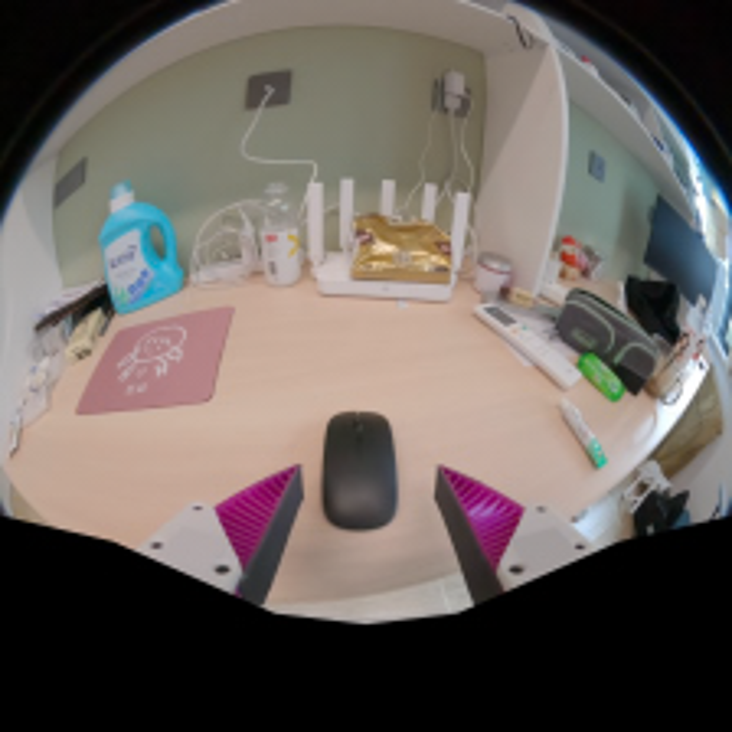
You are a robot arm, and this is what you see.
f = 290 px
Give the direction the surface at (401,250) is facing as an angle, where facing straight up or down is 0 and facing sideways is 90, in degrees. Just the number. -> 56
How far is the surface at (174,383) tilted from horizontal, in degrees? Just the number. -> 0
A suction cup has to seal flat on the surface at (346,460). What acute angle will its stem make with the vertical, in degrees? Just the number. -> 5
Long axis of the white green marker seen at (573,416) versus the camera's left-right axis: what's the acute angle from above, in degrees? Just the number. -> 72
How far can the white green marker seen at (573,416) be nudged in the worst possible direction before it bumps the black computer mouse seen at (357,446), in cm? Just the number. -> 21
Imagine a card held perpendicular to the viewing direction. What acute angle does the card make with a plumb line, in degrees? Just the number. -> 42
